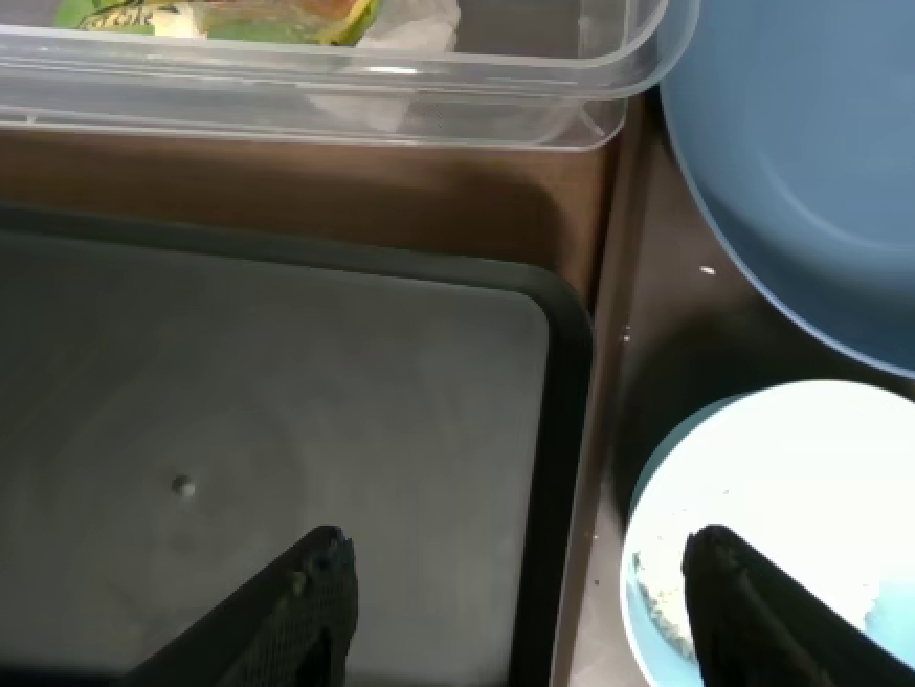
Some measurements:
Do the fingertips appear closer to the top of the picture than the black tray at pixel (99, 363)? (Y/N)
N
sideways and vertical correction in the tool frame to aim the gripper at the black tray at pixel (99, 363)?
left by 14.6 cm / down by 4.6 cm
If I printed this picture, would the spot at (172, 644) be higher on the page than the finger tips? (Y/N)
N
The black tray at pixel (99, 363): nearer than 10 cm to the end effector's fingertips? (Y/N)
N
